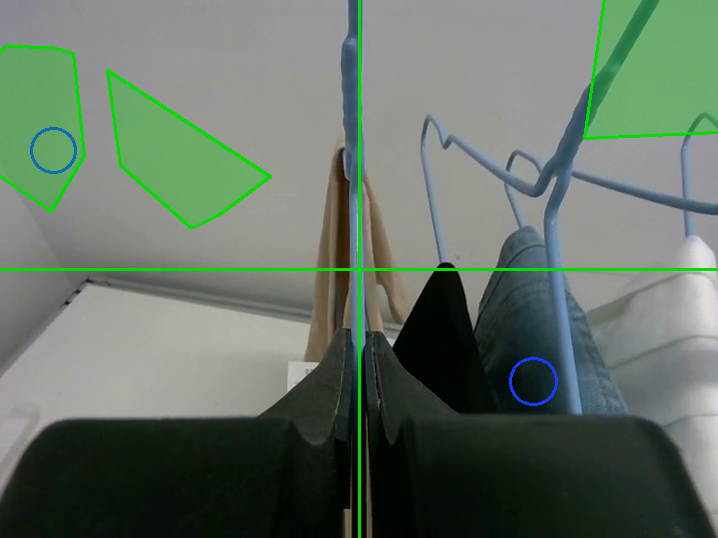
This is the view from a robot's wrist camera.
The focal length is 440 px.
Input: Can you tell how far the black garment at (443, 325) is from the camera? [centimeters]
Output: 25.3 cm
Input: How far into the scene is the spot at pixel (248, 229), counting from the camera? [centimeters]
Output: 73.4 cm
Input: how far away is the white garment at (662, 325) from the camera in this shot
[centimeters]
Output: 25.7 cm
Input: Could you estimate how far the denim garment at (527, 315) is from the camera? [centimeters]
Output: 25.5 cm
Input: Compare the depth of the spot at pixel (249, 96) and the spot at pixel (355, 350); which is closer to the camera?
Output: The spot at pixel (355, 350)
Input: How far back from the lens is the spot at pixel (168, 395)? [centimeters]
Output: 65.3 cm
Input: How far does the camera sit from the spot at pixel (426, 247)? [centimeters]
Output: 69.1 cm
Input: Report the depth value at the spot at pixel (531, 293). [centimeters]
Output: 26.0 cm
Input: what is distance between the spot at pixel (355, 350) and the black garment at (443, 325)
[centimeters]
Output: 14.1 cm
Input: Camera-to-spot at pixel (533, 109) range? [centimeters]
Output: 52.5 cm
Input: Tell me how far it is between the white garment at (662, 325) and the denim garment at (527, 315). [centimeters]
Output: 8.1 cm
